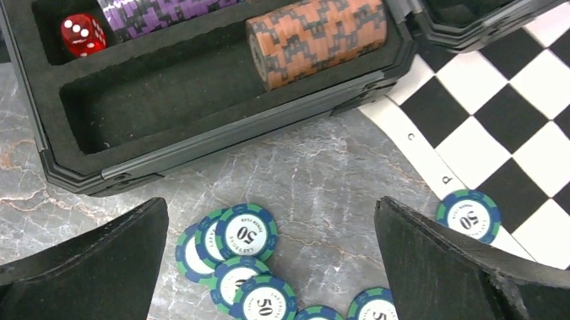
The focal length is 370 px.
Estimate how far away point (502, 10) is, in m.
0.178
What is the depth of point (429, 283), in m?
0.098
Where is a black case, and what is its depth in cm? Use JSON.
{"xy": [6, 11], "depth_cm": 19.4}
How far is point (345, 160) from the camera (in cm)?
24.5
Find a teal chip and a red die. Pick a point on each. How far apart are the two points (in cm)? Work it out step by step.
Teal chip: pixel (264, 306), depth ≈ 22.6 cm
Red die: pixel (83, 34), depth ≈ 19.8 cm
Gap in the image plane ≈ 18.8 cm
Depth gap = 22.6 - 19.8 = 2.8 cm
Distance = √(gap in the image plane² + depth gap²) = √(18.8² + 2.8²) = 19.0 cm
